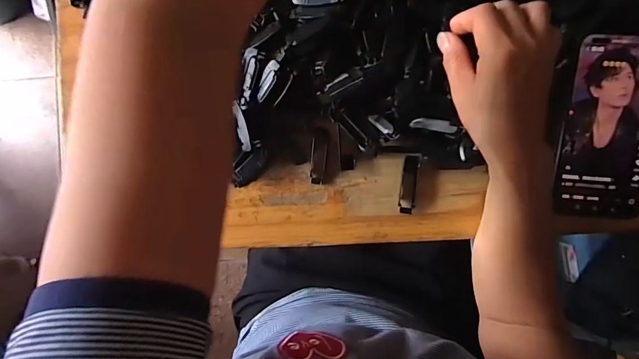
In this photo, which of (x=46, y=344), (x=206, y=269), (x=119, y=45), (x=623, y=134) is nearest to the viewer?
(x=46, y=344)

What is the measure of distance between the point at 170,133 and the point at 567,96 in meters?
0.338

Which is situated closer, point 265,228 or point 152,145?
point 152,145

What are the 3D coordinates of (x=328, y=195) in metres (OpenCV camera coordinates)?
(0.009, 0.016, 0.375)

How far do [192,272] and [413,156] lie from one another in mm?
250

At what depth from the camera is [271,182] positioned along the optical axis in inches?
14.84

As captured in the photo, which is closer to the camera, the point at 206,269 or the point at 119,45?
the point at 119,45

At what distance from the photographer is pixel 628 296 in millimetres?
505

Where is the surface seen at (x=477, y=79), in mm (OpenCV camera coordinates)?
(119, -75, 278)

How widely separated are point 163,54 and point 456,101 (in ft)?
0.742

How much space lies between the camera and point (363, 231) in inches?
14.64

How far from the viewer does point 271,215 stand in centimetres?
37.7

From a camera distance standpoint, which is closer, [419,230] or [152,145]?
[152,145]

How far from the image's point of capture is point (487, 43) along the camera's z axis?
268mm

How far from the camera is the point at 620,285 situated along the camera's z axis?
1.681ft

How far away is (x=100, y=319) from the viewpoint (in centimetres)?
13.3

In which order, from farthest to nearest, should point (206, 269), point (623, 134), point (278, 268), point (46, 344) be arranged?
point (278, 268) > point (623, 134) > point (206, 269) > point (46, 344)

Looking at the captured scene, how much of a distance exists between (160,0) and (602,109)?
1.198 ft

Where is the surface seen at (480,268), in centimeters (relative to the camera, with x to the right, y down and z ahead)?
(15.5, 8.6, 35.7)

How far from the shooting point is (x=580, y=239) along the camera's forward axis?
58.2 cm

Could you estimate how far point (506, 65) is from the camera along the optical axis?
0.259m

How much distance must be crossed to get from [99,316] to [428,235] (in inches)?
12.06

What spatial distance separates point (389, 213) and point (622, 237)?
381 millimetres
